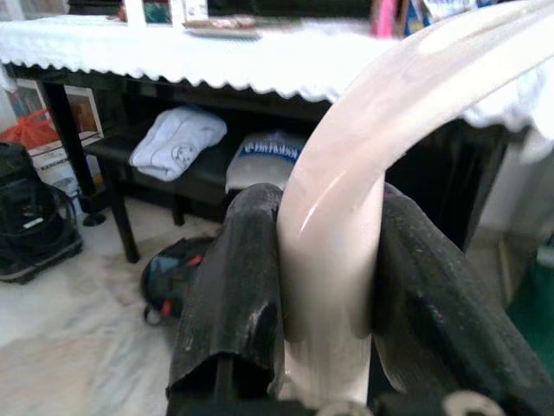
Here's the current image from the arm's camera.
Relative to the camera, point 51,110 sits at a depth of 1.188 metres.
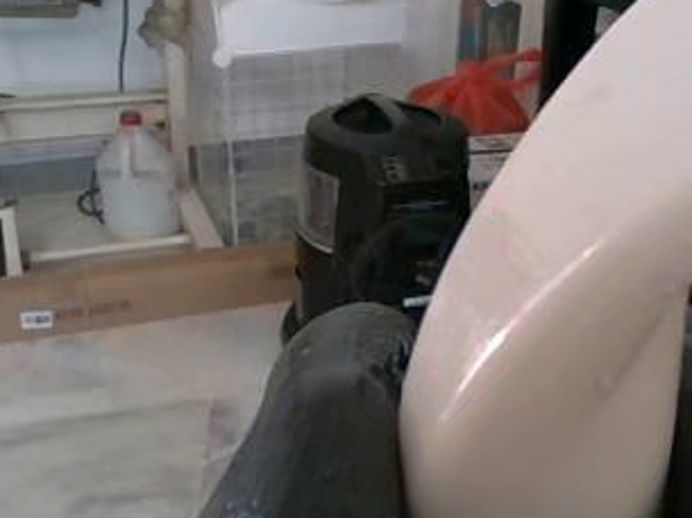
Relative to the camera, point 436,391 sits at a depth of 0.063 metres.
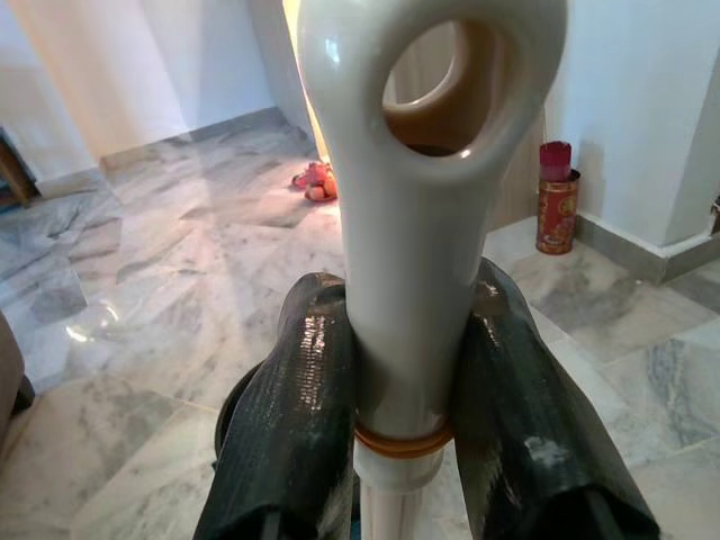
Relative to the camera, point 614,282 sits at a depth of 1.187 metres.
